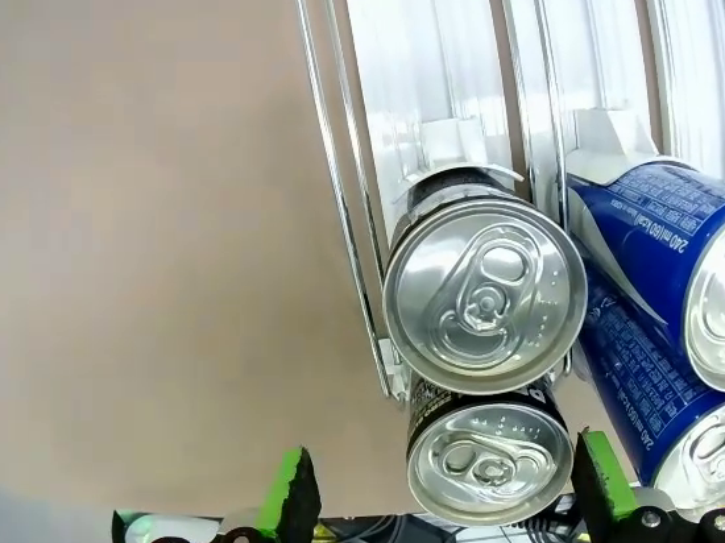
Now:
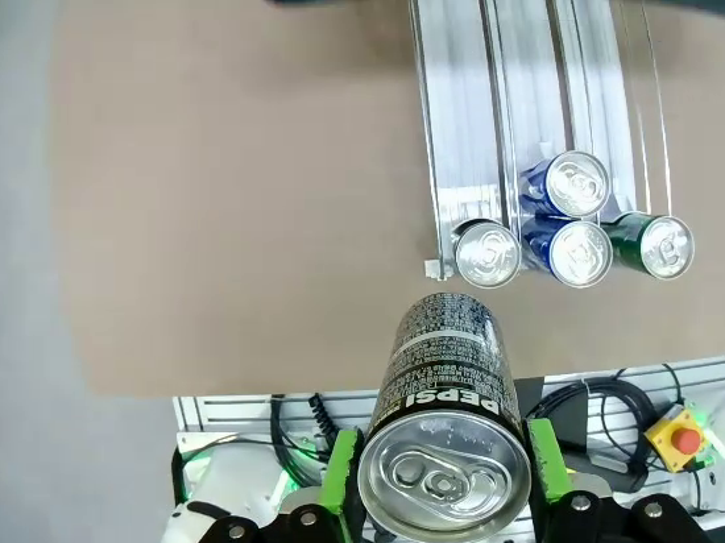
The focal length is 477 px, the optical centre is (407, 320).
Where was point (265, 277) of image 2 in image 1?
[121, 367]
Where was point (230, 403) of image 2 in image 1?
hidden
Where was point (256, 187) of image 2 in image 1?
[73, 226]
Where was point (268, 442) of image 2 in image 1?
hidden
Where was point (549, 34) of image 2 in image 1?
out of view
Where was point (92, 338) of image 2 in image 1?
out of view
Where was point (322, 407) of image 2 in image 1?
hidden
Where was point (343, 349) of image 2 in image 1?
[260, 467]
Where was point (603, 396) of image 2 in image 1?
hidden
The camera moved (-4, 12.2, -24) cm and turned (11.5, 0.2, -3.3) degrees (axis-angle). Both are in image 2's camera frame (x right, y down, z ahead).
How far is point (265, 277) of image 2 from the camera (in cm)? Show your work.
Match in image 1: (121, 367)
Lens distortion: too large to triangulate
Depth ≈ 50.8 cm
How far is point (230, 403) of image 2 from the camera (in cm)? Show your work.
Match in image 1: hidden, so can't triangulate
Depth ≈ 70.3 cm
